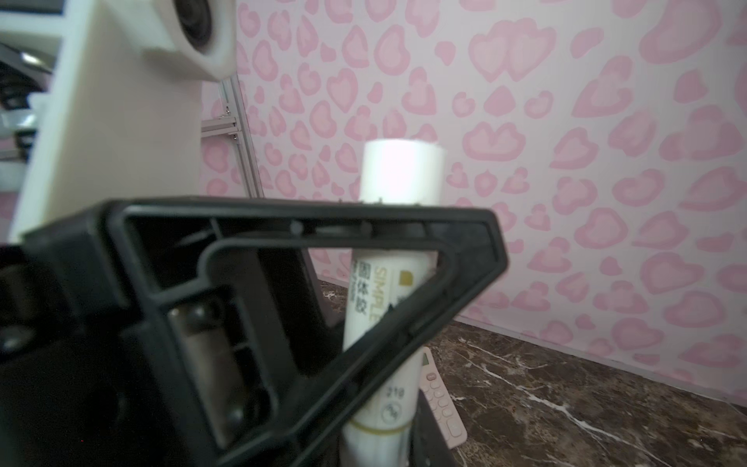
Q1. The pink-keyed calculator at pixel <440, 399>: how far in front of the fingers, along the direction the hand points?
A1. 0.209 meters

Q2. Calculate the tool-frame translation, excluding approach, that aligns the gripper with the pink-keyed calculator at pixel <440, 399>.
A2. 0.118 meters to the right, 0.337 meters down

